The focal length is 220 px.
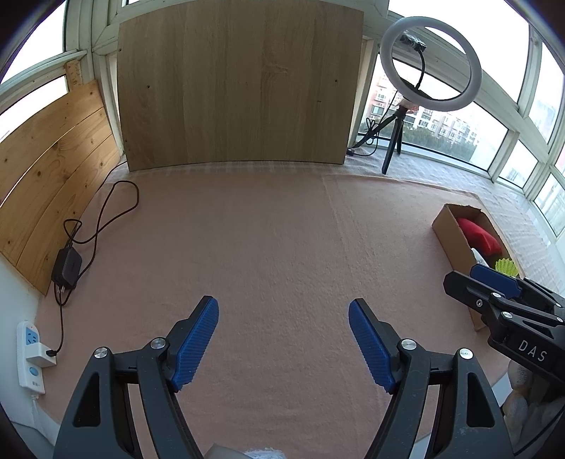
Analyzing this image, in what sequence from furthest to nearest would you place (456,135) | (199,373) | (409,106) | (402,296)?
(456,135)
(409,106)
(402,296)
(199,373)

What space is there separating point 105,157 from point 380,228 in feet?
2.24

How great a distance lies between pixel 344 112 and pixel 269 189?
0.25m

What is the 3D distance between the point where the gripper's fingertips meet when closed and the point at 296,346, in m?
0.14

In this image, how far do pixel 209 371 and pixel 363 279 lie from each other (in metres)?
0.24

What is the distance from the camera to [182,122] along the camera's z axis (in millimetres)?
388

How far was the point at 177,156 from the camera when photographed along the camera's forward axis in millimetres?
438

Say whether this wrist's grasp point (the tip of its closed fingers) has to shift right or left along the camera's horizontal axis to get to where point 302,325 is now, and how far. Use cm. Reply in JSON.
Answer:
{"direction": "right", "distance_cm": 2.4}

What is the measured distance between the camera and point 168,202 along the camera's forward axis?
14.59 inches

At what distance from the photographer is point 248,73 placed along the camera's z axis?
343 millimetres

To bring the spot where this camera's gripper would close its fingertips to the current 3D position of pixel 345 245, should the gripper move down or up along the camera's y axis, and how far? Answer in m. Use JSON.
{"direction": "up", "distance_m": 0.028}

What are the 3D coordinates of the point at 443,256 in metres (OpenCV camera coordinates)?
(0.314, 0.031, 0.344)

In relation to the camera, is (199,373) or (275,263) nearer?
(199,373)

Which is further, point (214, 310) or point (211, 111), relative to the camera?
point (211, 111)

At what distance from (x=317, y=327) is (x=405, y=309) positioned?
5.46 inches

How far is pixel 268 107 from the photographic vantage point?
0.40 meters

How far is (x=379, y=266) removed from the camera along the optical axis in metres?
0.32

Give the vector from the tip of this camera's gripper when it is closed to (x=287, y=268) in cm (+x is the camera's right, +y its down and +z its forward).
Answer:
(0.6, 0.5, 17.4)

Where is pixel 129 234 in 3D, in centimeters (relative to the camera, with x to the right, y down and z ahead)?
(-27.2, -1.0, 31.3)

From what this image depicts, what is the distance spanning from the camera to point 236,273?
0.29 metres

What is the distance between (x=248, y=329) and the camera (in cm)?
24.5

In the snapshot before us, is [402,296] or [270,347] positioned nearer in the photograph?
[270,347]

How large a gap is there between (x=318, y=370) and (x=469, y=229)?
40.7 centimetres

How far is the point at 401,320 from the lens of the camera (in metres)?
0.26

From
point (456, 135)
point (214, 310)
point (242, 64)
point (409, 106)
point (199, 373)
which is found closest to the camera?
point (214, 310)

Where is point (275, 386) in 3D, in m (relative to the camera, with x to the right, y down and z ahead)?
(-0.010, 0.163, 0.204)

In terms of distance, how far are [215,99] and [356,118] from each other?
368 millimetres
